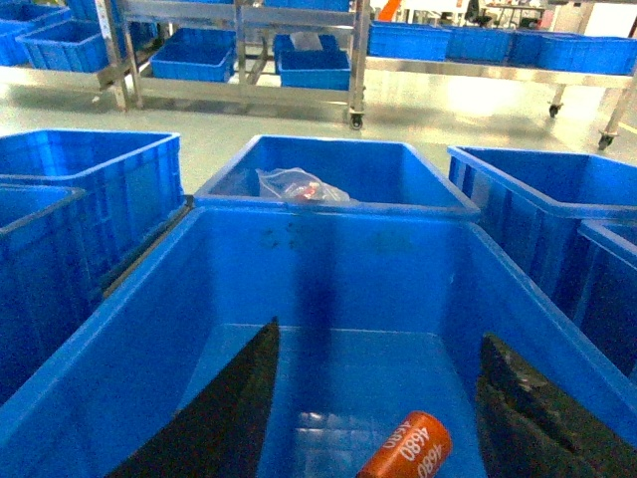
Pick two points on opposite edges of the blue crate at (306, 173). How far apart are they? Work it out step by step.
Real size ~ 34.5 cm
Endpoints: (221, 168), (450, 182)
Apparent size = sqrt((450 - 221)**2 + (182 - 168)**2) = 229 px
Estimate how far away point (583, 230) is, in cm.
47.2
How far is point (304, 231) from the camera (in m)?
0.462
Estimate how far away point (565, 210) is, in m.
0.486
